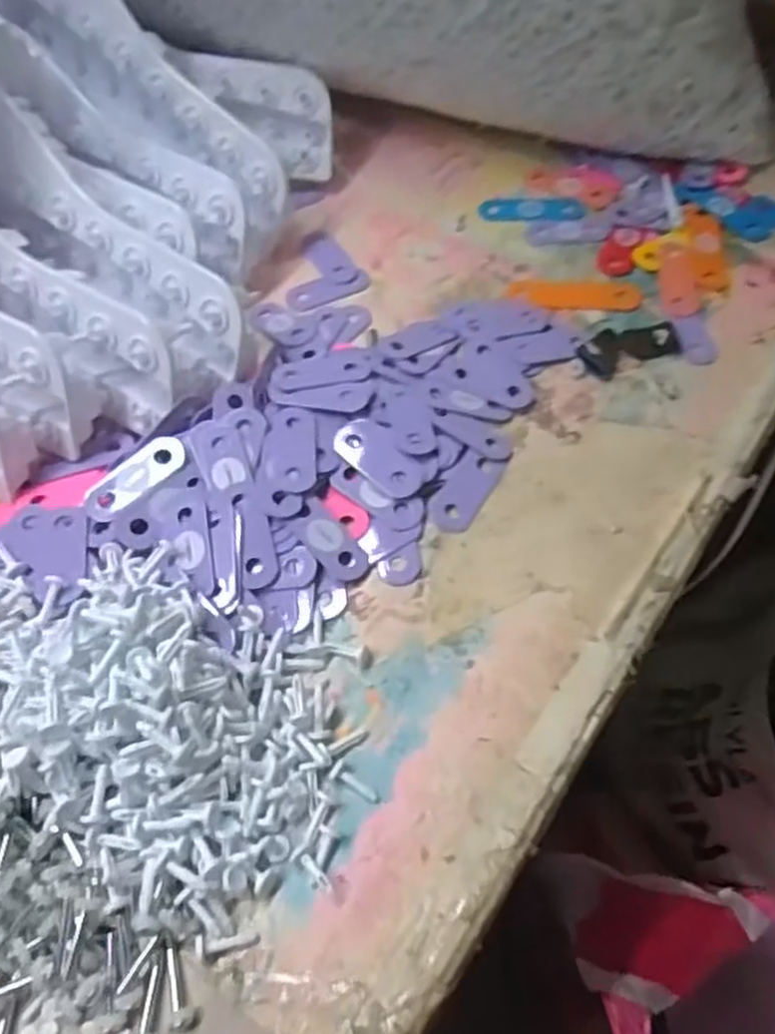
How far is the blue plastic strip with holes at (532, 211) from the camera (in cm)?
53.3
